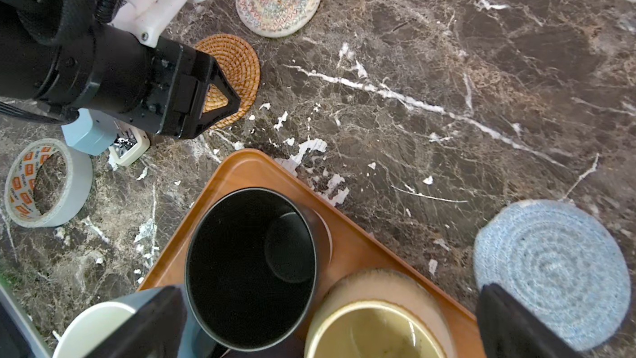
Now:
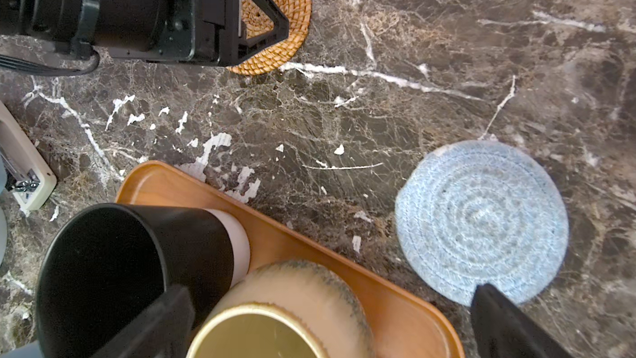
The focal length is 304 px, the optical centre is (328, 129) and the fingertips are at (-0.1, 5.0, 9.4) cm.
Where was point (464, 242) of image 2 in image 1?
[534, 287]
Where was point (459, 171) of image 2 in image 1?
[539, 224]
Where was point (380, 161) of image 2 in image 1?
[465, 198]
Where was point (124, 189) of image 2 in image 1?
[221, 168]
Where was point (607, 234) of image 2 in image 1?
out of view
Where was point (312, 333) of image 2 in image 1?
[434, 337]
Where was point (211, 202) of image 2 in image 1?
[301, 198]
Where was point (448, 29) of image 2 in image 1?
[544, 98]
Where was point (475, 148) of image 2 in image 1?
[556, 208]
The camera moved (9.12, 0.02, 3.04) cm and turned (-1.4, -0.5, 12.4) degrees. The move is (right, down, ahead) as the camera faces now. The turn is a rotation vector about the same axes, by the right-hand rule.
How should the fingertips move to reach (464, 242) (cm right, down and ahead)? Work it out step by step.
In image 1: (534, 287)
Lens distortion: small
Corrected for the turn = (534, 287) rotated by (1.4, 0.5, -12.4) degrees = (564, 231)
Shift in x = 564 - 464 = 100 px
Pixels from centre = 564 - 328 = 236 px
Depth = (focal length * move right - pixels from centre * move ahead) / shift = (304 * 9.12 - 236 * 3.04) / 100 = (2772.48 - 717.44) / 100 = 2055.04 / 100 = 20.6 cm
Right of the camera ≈ 9.2 cm
Down from the camera ≈ 7.2 cm
From the fingertips = (right, down, depth) - fingertips = (9.2, 7.2, 20.6) - (-0.1, 5.0, 9.4) = (9.3, 2.2, 11.2) cm
Would closing now pinch that exact spot? no
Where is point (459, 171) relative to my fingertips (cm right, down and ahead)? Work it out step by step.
In image 1: (539, 224)
Lens distortion: small
Corrected for the turn = (539, 224) rotated by (1.4, 0.5, -12.4) degrees = (557, 169)
Shift in x = 557 - 459 = 98 px
Pixels from centre = 557 - 328 = 229 px
Depth = (focal length * move right - pixels from centre * move ahead) / shift = (304 * 9.12 - 229 * 3.04) / 98 = (2772.48 - 696.16) / 98 = 2076.32 / 98 = 21.2 cm
Right of the camera ≈ 9.1 cm
Down from the camera ≈ 2.7 cm
From the fingertips = (right, down, depth) - fingertips = (9.1, 2.7, 21.2) - (-0.1, 5.0, 9.4) = (9.2, -2.3, 11.8) cm
Would closing now pinch that exact spot? no
